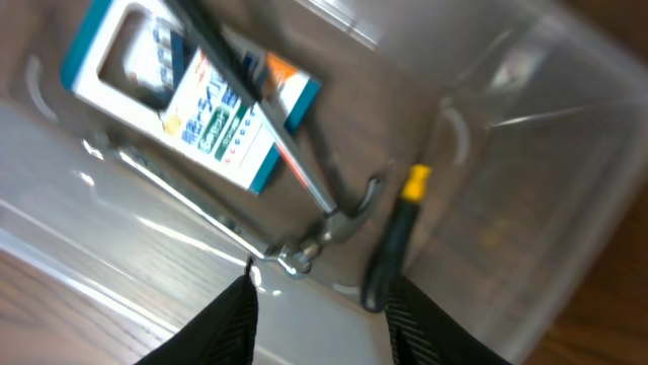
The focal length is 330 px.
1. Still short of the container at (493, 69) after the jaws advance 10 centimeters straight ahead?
yes
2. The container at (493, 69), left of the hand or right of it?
For the container at (493, 69), it's right.
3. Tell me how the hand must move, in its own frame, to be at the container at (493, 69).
Move the gripper 11.6 centimeters right, 4.8 centimeters up and 16.2 centimeters forward.
